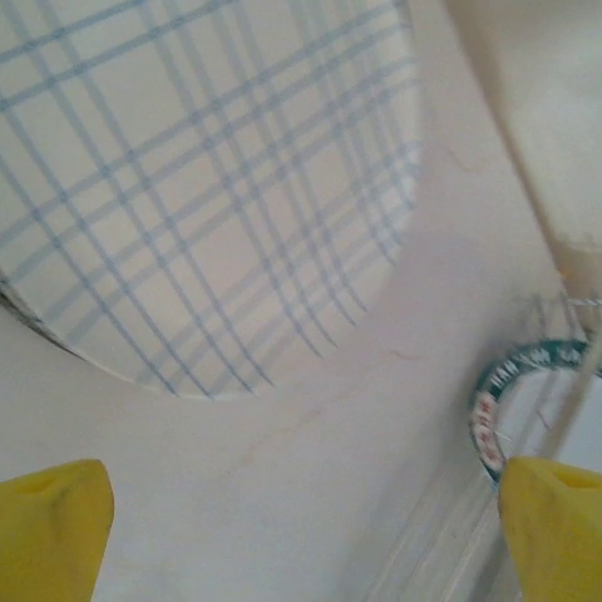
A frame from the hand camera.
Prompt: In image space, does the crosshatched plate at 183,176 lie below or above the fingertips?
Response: In the photo, the crosshatched plate at 183,176 is above the fingertips.

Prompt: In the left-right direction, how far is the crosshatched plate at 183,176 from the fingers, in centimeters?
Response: Estimate: 5.3 centimeters to the left.

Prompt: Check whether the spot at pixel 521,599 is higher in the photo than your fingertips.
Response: No.

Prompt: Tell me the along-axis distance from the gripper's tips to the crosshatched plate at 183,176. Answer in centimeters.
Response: 15.2 centimeters or so.

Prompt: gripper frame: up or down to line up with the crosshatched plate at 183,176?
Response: You'd move up.

